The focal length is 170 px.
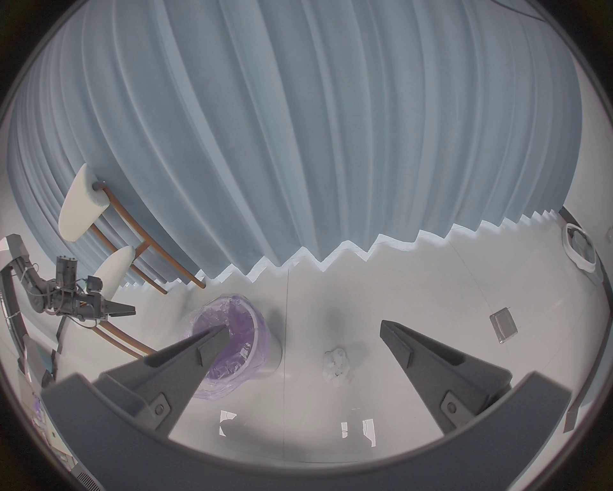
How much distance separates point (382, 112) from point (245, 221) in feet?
2.070

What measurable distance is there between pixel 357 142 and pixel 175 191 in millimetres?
686

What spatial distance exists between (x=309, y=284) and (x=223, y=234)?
407 millimetres

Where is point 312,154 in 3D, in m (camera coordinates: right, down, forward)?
(0.020, -0.264, 0.443)

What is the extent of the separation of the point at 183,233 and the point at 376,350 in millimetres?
869

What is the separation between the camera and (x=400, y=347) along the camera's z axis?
0.074 metres

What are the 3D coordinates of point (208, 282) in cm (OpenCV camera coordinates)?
(-54.0, 20.2, 83.5)

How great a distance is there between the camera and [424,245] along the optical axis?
0.662 meters

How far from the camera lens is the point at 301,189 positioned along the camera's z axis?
1.579 feet

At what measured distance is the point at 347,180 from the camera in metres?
0.551

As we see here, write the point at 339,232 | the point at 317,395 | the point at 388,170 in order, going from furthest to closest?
the point at 339,232 > the point at 388,170 > the point at 317,395

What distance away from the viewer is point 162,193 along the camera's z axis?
504 mm

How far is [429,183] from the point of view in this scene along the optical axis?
451 mm

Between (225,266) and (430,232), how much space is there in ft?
3.428

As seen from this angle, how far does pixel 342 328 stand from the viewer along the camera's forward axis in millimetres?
532

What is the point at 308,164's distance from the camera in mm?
448

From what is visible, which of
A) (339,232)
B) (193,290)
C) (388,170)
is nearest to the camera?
(388,170)

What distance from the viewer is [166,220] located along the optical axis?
0.548m

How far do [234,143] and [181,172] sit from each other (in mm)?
204

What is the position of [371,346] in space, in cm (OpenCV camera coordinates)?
(21.5, 32.5, 46.5)

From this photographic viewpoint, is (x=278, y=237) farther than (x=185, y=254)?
No

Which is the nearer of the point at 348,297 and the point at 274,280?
the point at 348,297

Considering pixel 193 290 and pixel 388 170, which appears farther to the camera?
pixel 193 290
